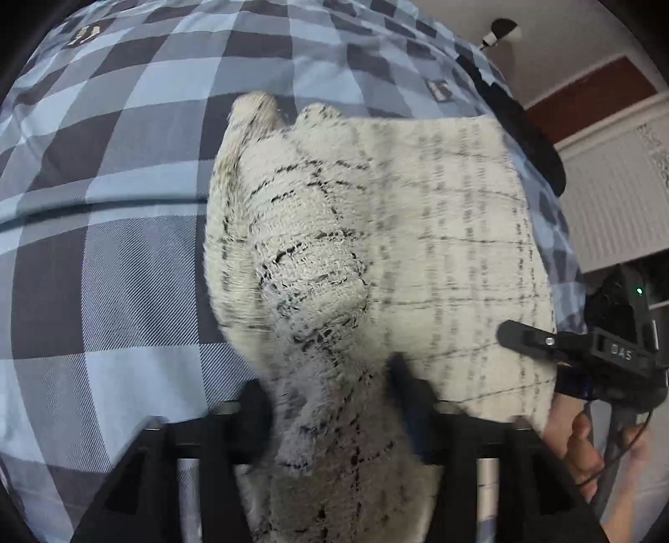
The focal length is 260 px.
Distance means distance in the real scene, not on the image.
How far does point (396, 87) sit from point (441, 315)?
294mm

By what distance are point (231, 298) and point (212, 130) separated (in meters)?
0.128

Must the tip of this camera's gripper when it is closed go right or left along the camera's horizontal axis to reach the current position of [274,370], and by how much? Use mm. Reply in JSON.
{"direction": "left", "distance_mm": 25}

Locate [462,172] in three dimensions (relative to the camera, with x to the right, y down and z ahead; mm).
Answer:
(85, -80, 149)

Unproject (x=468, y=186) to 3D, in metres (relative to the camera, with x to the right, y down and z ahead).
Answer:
(0.088, -0.070, 0.148)

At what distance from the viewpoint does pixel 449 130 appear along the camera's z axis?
0.148 m

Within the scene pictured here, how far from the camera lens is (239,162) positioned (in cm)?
9.9

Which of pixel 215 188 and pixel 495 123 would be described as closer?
pixel 215 188

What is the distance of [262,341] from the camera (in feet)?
0.315

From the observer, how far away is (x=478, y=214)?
0.481ft

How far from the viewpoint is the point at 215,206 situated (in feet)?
0.317

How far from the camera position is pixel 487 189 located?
0.491ft

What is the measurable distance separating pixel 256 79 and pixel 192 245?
158mm

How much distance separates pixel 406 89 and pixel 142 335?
0.380m

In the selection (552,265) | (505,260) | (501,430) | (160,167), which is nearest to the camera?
(501,430)

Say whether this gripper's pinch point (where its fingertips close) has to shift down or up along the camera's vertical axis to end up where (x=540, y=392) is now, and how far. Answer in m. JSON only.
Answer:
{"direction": "down", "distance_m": 0.035}

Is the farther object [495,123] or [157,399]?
[495,123]

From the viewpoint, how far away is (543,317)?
0.142 metres

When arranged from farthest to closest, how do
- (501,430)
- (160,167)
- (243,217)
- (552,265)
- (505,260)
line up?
(552,265), (505,260), (160,167), (243,217), (501,430)

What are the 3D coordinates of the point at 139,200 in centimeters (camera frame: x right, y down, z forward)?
(-11.7, -5.2, 11.1)

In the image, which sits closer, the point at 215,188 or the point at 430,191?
the point at 215,188

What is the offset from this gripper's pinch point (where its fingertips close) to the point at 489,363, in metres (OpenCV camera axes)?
(0.091, 0.010, 0.001)

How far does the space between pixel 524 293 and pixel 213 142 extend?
23.2cm

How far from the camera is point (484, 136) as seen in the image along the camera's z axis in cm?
15.2

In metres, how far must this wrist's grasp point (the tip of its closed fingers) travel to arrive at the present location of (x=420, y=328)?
0.046

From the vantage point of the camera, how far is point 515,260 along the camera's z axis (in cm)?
14.6

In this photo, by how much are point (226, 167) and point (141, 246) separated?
6.6 cm
